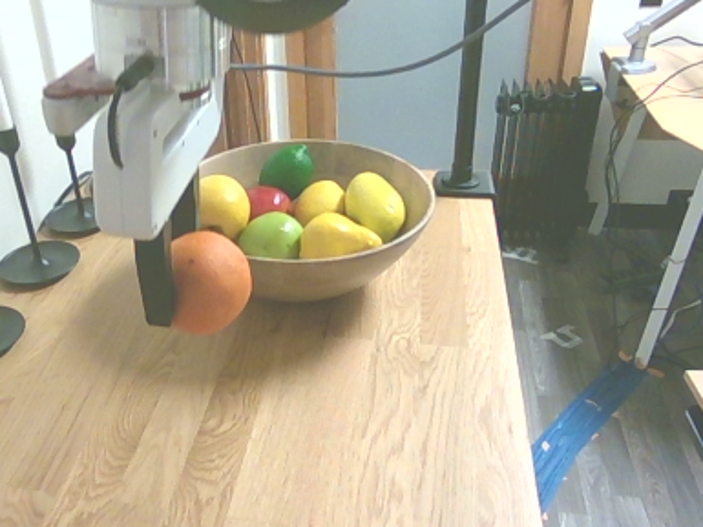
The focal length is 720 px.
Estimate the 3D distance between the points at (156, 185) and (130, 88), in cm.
5.7
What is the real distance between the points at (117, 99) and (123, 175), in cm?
4.2
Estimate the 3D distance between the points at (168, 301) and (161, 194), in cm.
10.8
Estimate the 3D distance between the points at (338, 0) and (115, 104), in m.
0.130
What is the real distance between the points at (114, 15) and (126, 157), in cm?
8.9
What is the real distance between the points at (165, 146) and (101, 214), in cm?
5.9
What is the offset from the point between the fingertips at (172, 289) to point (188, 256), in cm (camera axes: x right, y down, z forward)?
1.1, -2.4, 1.8
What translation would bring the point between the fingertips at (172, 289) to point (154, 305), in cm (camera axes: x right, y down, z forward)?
-0.9, 0.9, -3.6
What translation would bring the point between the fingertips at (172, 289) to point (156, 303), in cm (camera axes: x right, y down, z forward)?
-0.8, 0.7, -3.7
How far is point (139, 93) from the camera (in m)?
0.415
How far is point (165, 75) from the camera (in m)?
0.430
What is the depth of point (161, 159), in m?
0.422
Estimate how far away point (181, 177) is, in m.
0.471
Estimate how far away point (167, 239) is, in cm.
47.6
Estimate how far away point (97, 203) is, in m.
0.410
